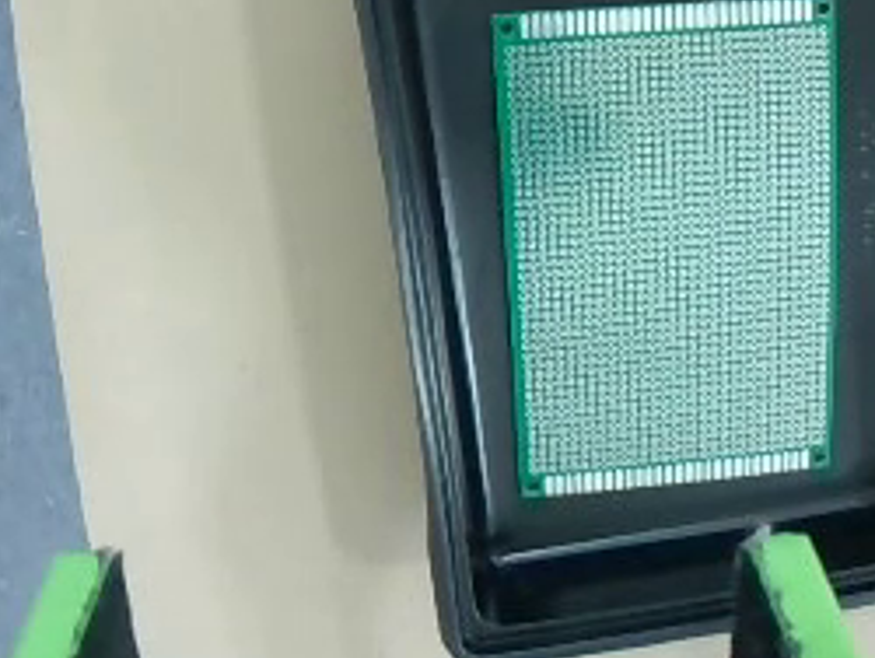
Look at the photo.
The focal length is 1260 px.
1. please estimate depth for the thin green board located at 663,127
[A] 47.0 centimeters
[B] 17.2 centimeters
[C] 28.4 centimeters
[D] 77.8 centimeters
C
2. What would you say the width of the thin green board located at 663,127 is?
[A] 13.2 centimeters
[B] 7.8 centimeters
B
